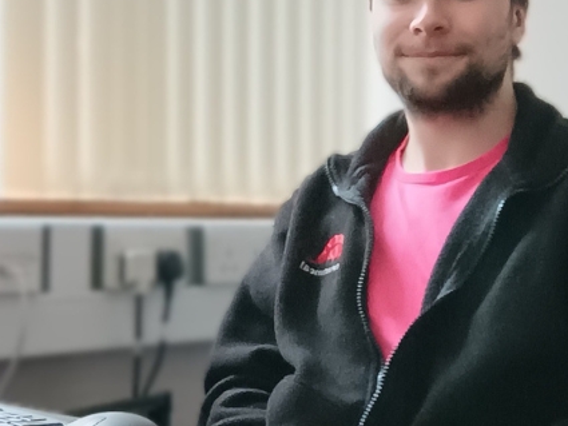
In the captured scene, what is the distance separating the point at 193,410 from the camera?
187cm

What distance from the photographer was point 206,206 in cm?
187

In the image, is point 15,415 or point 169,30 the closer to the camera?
point 15,415

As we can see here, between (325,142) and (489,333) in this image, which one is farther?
(325,142)

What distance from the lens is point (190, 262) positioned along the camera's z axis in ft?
5.86

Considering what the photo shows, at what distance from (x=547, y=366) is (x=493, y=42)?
0.28m

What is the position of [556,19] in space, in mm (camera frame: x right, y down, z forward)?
(446, -318, 1750)

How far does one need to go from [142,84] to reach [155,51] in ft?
0.22

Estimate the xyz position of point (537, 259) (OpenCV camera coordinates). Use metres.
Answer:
(0.21, 0.04, 0.89)

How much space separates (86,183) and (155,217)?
0.14 metres

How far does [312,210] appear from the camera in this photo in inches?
42.0

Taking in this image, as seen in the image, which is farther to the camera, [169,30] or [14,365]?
[169,30]

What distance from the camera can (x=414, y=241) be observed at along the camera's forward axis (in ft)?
3.22

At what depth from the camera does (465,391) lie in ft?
2.88

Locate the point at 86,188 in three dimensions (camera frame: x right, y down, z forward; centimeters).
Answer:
(-32, -4, 173)

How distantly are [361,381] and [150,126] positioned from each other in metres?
0.98

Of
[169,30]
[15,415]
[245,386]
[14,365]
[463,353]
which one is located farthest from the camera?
[169,30]

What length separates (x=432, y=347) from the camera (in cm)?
92

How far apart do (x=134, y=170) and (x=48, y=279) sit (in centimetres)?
28

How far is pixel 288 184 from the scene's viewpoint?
6.78 ft

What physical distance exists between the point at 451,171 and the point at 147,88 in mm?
927

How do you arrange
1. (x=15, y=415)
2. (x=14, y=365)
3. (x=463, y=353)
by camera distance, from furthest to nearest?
(x=14, y=365) → (x=463, y=353) → (x=15, y=415)

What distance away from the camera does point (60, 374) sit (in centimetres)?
169
